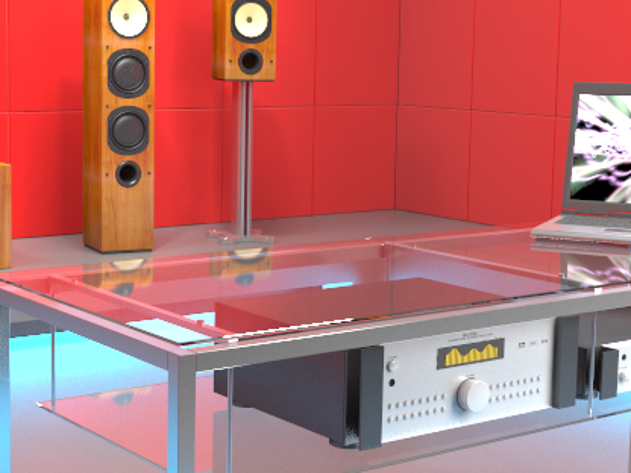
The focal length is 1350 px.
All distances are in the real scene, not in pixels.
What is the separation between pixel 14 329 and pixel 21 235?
0.71m

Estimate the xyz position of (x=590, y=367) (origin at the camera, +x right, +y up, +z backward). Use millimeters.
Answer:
(428, -204, -2112)

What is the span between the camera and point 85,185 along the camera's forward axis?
5.08 meters

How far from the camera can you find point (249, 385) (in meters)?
2.04

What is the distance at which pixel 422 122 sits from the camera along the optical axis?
6274mm

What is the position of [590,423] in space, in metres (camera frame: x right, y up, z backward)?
(0.77, -0.52, -3.80)

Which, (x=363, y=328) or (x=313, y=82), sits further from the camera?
(x=313, y=82)

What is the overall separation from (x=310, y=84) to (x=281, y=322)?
4.41 metres

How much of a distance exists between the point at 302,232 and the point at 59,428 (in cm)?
217

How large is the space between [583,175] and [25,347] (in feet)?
7.90

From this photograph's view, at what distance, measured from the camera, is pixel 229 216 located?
589 centimetres

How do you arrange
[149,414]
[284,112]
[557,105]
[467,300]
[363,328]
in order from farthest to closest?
1. [284,112]
2. [557,105]
3. [149,414]
4. [467,300]
5. [363,328]

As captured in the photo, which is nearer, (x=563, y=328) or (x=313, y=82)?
(x=563, y=328)

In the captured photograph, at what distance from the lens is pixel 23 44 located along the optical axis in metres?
5.19

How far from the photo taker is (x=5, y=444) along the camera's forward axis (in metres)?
2.06

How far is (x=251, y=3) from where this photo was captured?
516 centimetres

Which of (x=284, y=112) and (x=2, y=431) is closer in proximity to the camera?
(x=2, y=431)

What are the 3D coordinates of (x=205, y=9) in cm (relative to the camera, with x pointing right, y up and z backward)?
(-47, 96, -568)

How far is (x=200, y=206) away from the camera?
19.0ft

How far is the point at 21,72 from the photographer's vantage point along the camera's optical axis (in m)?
5.20

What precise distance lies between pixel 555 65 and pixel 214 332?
418 centimetres

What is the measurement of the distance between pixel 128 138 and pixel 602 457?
222 cm

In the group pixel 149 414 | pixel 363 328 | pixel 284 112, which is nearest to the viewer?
pixel 363 328
